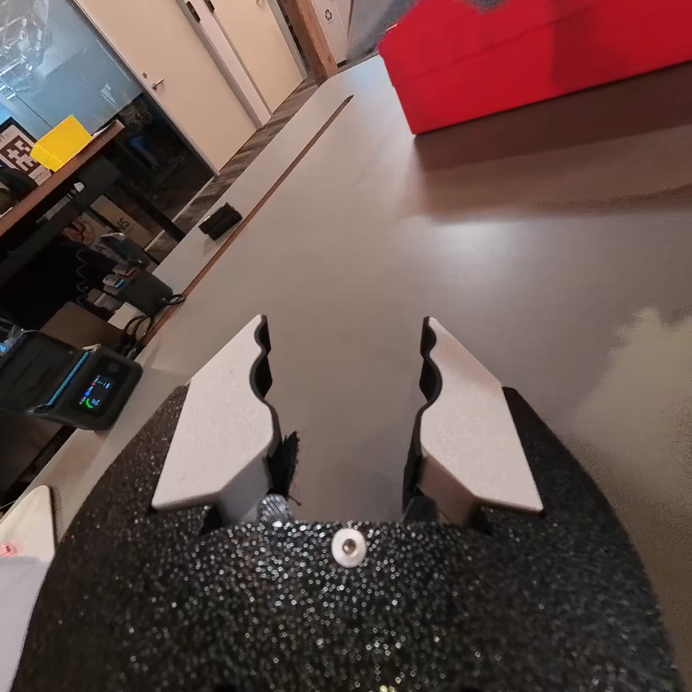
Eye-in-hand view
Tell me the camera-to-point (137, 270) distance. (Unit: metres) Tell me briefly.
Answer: I'd estimate 0.369 m.
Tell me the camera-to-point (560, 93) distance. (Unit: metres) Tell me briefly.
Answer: I'd estimate 0.245 m.
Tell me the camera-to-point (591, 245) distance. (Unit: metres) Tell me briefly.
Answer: I'd estimate 0.167 m.
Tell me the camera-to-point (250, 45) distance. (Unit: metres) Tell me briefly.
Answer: I'd estimate 3.566 m.
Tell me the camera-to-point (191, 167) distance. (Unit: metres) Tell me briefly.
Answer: I'd estimate 3.434 m.
